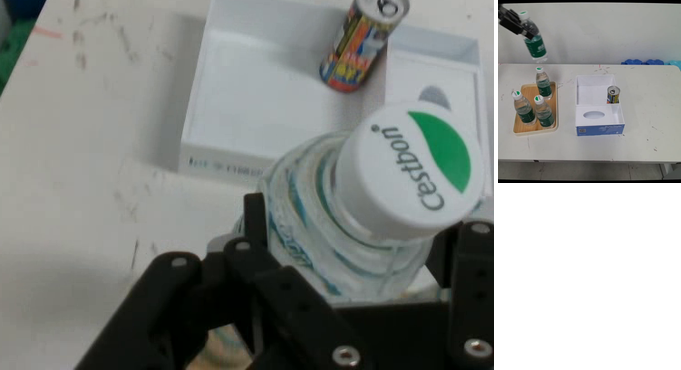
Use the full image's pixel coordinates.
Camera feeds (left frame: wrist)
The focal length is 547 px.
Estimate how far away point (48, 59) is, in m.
0.599
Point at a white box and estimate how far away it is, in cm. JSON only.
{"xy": [230, 108], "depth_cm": 60.7}
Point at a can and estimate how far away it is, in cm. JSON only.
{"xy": [361, 35], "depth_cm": 54.9}
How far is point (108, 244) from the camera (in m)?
0.526
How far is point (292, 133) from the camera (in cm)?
60.6
